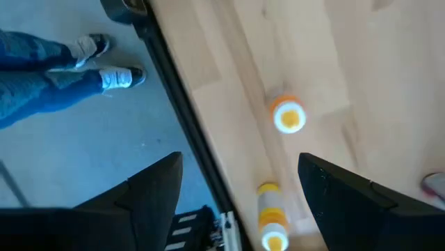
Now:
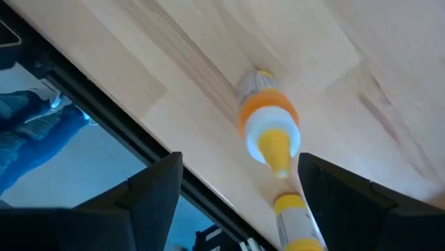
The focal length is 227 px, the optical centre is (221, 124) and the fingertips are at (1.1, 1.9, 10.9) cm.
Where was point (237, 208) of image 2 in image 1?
[231, 186]
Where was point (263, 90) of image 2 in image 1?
[283, 100]
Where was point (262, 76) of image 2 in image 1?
[286, 92]
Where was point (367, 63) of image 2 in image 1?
[353, 108]
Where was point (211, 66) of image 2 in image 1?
[256, 74]
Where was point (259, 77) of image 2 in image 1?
[284, 92]
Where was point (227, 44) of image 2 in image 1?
[271, 63]
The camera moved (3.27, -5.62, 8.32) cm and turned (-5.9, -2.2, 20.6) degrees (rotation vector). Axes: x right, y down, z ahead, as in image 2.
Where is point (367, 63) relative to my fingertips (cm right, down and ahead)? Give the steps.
In image 1: (353, 108)
Lens distortion: small
Corrected for the turn = (353, 108) rotated by (5.9, 2.2, -20.6) degrees = (349, 35)
Shift in y = 35 − 63 = -28 px
Pixels from centre = 35 − 124 = -89 px
Depth = (focal length × move down − pixels from centre × move ahead) / shift = (227 × (-5.62) − (-89) × 8.32) / (-28) = (-1275.74 − (-740.48)) / (-28) = -535.26 / (-28) = 19.1 cm
Right of the camera ≈ 12.5 cm
Down from the camera ≈ -5.1 cm
Offset = (right, down, depth) − fingertips = (12.5, -5.1, 19.1) − (1.1, 1.9, 10.9) = (11.4, -7.0, 8.2) cm
Between the fingers? no
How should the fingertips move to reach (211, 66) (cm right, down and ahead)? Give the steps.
In image 1: (256, 74)
Lens distortion: small
Corrected for the turn = (256, 74) rotated by (5.9, 2.2, -20.6) degrees = (241, 38)
Shift in x = 241 − 211 = 30 px
Pixels from centre = 241 − 221 = 20 px
Depth = (focal length × move right − pixels from centre × move ahead) / shift = (227 × 3.27 − 20 × 8.32) / 30 = (742.29 − 166.4) / 30 = 575.89 / 30 = 19.2 cm
Right of the camera = (x − centre x) × depth / focal length = (211 − 221) × 19.2 / 227 = -0.8 cm
Down from the camera = (y − centre y) × depth / focal length = (66 − 124) × 19.2 / 227 = -4.9 cm
Offset = (right, down, depth) − fingertips = (-0.8, -4.9, 19.2) − (1.1, 1.9, 10.9) = (-1.9, -6.8, 8.3) cm
Between the fingers? no
